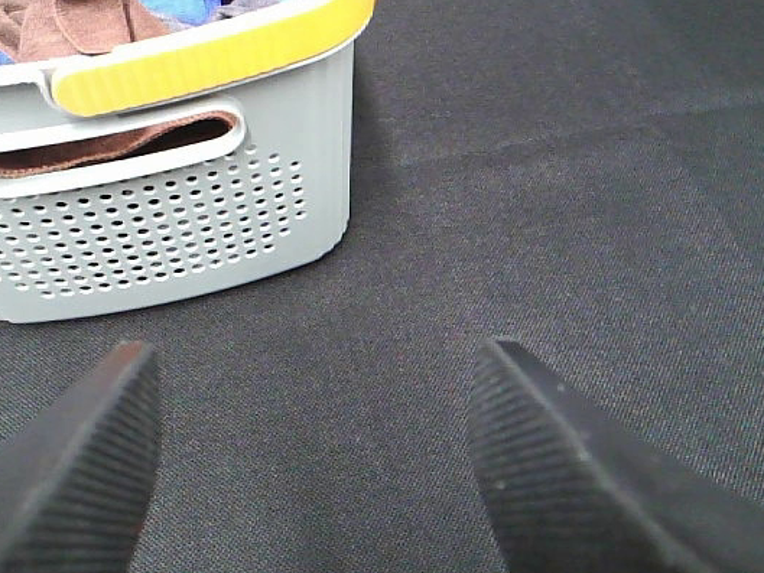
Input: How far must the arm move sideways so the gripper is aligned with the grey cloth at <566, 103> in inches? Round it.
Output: Right 7 inches
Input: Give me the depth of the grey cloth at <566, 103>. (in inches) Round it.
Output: 20 inches
